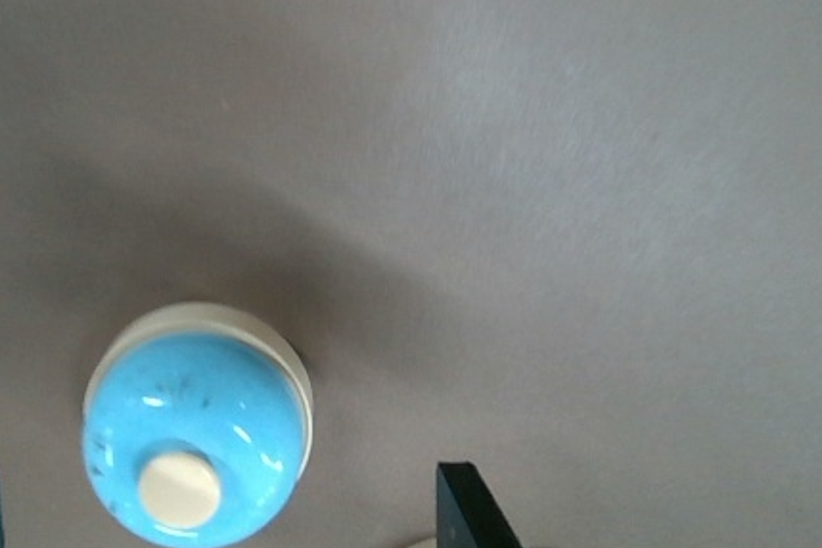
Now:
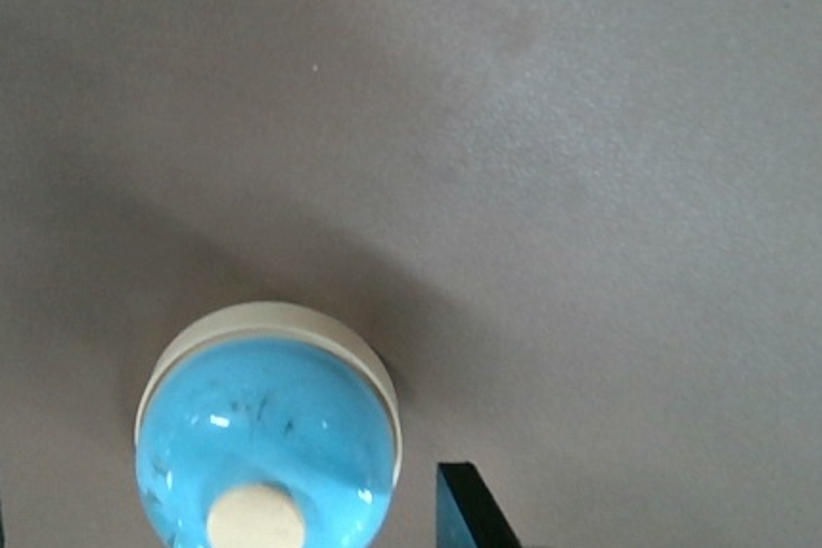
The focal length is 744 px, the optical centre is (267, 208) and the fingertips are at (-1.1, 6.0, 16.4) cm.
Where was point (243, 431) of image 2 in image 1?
[167, 408]
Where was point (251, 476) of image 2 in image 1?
[175, 446]
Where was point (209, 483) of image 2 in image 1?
[140, 454]
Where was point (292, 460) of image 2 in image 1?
[210, 432]
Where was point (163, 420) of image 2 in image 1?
[104, 404]
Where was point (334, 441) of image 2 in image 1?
[248, 417]
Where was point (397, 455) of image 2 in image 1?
[308, 429]
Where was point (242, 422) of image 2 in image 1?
[167, 401]
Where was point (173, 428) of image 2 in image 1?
[111, 410]
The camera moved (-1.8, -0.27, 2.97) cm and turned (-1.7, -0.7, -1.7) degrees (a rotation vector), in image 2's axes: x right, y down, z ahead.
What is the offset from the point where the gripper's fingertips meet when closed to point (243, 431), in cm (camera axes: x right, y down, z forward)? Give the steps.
Match in image 1: (167, 408)
Lens distortion: small
Without the rotation = (167, 408) rotated by (1.7, 0.7, 1.7) degrees = (171, 381)
Shift in x = 171 − 243 = -72 px
Pixels from centre = 171 − 267 = -96 px
Depth = (focal length × move right − pixels from centre × move ahead) ÷ shift = (744 × (-1.8) − (-96) × 2.97) ÷ (-72) = (-1339.2 − (-285.12)) ÷ (-72) = -1054.08 ÷ (-72) = 14.6 cm
Right of the camera = (x − centre x) × depth ÷ focal length = (243 − 267) × 14.6 ÷ 744 = -0.5 cm
Down from the camera = (y − centre y) × depth ÷ focal length = (431 − 208) × 14.6 ÷ 744 = 4.4 cm
Offset = (right, down, depth) − fingertips = (-0.5, 4.4, 14.6) − (-1.1, 6.0, 16.4) = (0.6, -1.6, -1.8) cm
Between the fingers? maybe
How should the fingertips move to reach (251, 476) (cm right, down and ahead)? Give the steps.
Match in image 1: (175, 446)
Lens distortion: small
Without the rotation = (175, 446) rotated by (1.7, 0.7, 1.7) degrees = (178, 419)
Shift in x = 178 − 251 = -73 px
Pixels from centre = 178 − 267 = -89 px
Depth = (focal length × move right − pixels from centre × move ahead) ÷ shift = (744 × (-1.8) − (-89) × 2.97) ÷ (-73) = (-1339.2 − (-264.33)) ÷ (-73) = -1074.87 ÷ (-73) = 14.7 cm
Right of the camera = (x − centre x) × depth ÷ focal length = (251 − 267) × 14.7 ÷ 744 = -0.3 cm
Down from the camera = (y − centre y) × depth ÷ focal length = (476 − 208) × 14.7 ÷ 744 = 5.3 cm
Offset = (right, down, depth) − fingertips = (-0.3, 5.3, 14.7) − (-1.1, 6.0, 16.4) = (0.8, -0.7, -1.7) cm
Between the fingers? yes
